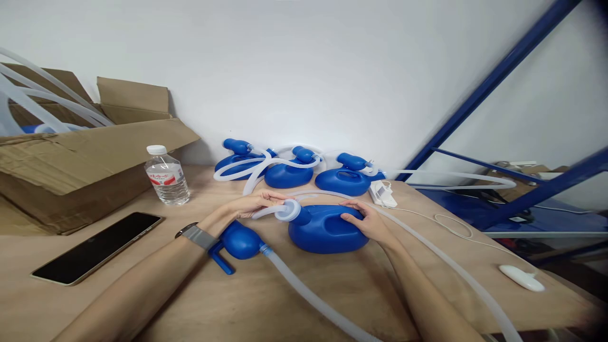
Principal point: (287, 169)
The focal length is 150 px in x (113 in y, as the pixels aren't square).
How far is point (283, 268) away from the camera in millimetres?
267

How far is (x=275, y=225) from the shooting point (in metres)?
0.404

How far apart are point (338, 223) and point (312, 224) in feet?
0.181

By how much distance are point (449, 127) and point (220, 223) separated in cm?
98.0

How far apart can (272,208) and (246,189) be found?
8.5cm

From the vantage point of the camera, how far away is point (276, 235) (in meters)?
0.377

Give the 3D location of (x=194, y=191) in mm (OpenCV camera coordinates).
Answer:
(-316, 98, 497)

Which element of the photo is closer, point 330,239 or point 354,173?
point 330,239

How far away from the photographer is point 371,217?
0.326 meters

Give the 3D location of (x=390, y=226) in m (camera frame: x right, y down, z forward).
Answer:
(0.324, 0.237, 0.463)

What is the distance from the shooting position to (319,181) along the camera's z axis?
0.626 m

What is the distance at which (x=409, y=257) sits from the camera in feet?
0.931

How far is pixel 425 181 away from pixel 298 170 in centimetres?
89.8

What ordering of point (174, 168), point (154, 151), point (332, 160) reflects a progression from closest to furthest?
1. point (154, 151)
2. point (174, 168)
3. point (332, 160)

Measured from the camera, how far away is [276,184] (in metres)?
0.579

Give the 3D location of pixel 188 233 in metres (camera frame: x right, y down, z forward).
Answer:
(-0.176, 0.151, 0.262)

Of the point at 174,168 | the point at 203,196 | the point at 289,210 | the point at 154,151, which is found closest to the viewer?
the point at 289,210

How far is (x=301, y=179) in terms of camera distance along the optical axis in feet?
1.977

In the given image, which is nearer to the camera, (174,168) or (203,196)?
(174,168)

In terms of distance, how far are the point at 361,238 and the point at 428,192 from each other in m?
0.887

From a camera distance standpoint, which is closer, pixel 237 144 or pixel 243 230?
pixel 243 230

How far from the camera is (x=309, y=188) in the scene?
24.28 inches

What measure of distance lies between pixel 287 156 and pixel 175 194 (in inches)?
17.68
